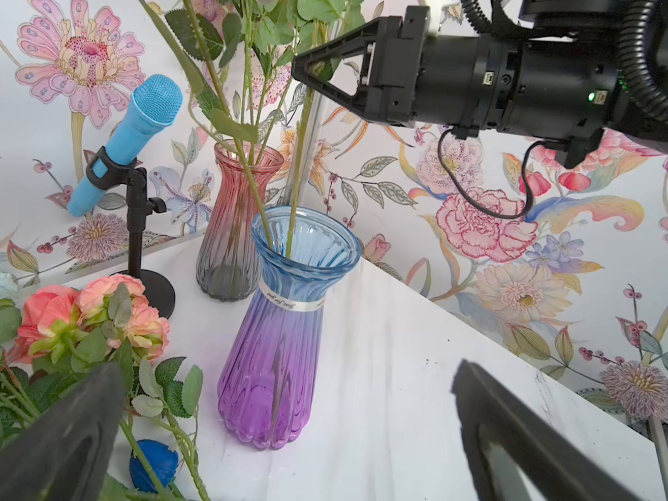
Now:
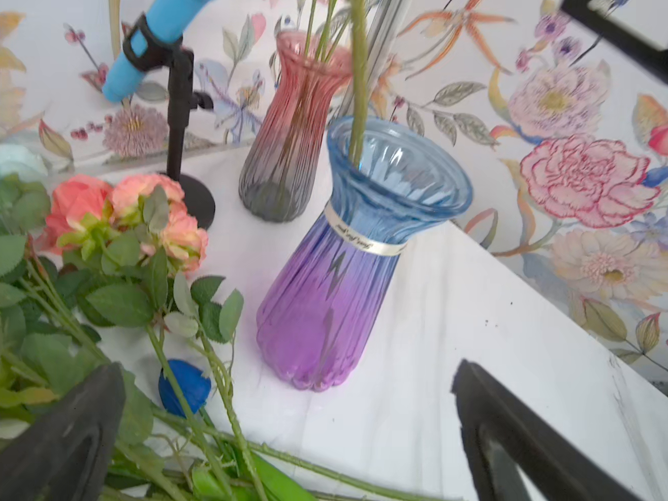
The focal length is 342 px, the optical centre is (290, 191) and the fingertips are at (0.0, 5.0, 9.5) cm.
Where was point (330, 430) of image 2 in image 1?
[291, 485]
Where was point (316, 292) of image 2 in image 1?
[260, 354]
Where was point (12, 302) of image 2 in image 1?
out of view
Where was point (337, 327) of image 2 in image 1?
[281, 382]
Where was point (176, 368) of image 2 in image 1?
[145, 447]
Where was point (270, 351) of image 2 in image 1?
[230, 419]
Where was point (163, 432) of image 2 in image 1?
out of view
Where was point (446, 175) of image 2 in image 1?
[342, 241]
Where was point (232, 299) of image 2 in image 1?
[192, 375]
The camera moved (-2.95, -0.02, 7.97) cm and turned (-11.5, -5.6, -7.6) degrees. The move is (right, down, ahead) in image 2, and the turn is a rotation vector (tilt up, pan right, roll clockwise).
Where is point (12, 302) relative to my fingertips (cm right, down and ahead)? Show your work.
Same point in image 1: out of view, so can't triangulate
Depth ≈ 25.5 cm
Right of the camera ≈ -20.7 cm
Down from the camera ≈ 7.8 cm
From the fingertips = (right, down, depth) - fingertips = (-20.7, 7.8, 25.5) - (0.0, 5.0, 9.5) = (-20.7, 2.8, 16.0) cm
If I closed now, would that point be between the fingertips? no
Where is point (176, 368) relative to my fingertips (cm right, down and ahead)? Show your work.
Same point in image 1: (145, 447)
Lens distortion: small, but non-square pixels can throw off triangulation
Depth ≈ 26.9 cm
Right of the camera ≈ -8.9 cm
Down from the camera ≈ 13.1 cm
From the fingertips = (right, down, depth) - fingertips = (-8.9, 13.1, 26.9) - (0.0, 5.0, 9.5) = (-8.9, 8.1, 17.4) cm
If I closed now, would that point be between the fingertips? no
